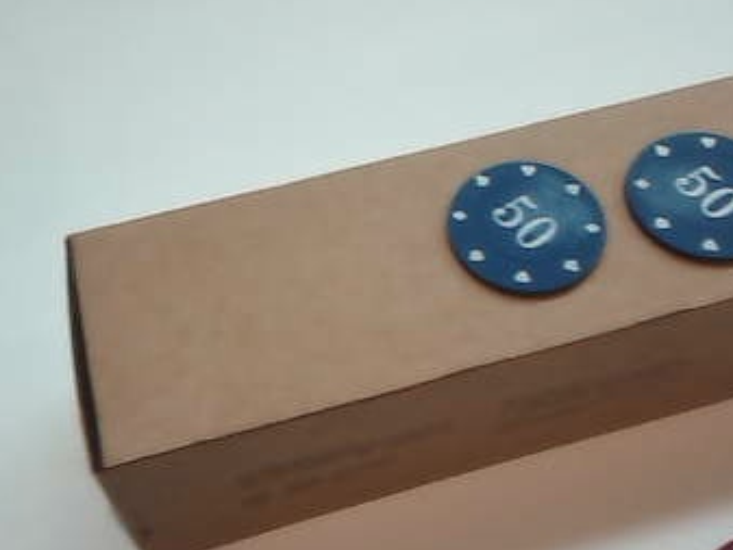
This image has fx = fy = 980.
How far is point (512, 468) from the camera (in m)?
0.280
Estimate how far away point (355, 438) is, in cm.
23.6
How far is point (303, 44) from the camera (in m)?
0.368
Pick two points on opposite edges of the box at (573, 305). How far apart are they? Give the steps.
Physical size: about 8.9 cm
Edges: (531, 127), (604, 432)
Size in pixels = sqrt((604 - 531)^2 + (432 - 127)^2) = 314 px
